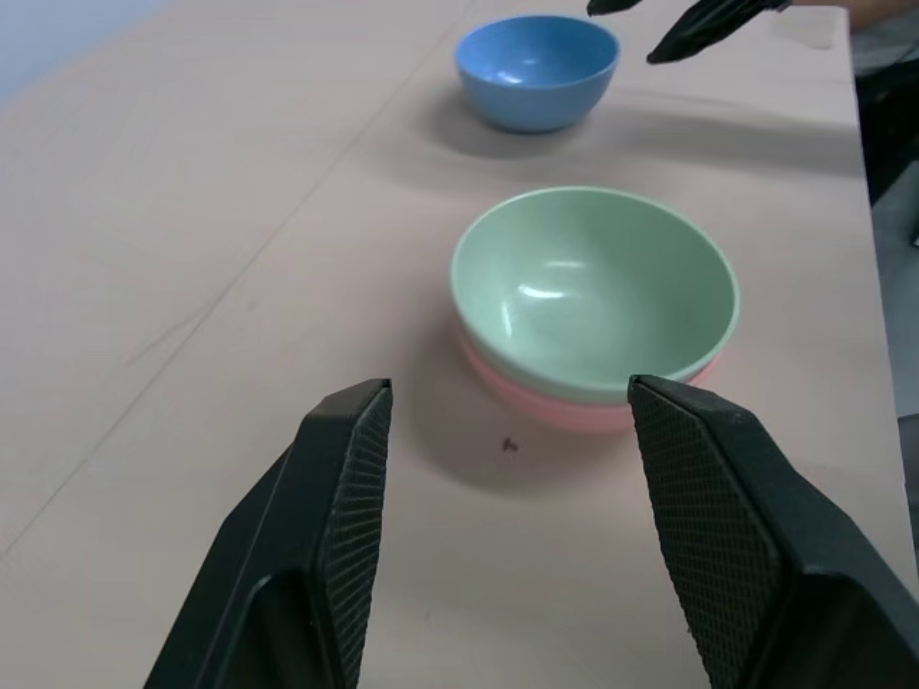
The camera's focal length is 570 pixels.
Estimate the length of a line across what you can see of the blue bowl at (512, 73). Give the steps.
Actual size ≈ 11.7 cm
Edge pixels: (458, 73), (612, 73)
Apparent size = 612 − 458 = 154 px
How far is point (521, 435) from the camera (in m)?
0.282
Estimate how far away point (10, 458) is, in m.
0.294
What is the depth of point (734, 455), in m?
0.069
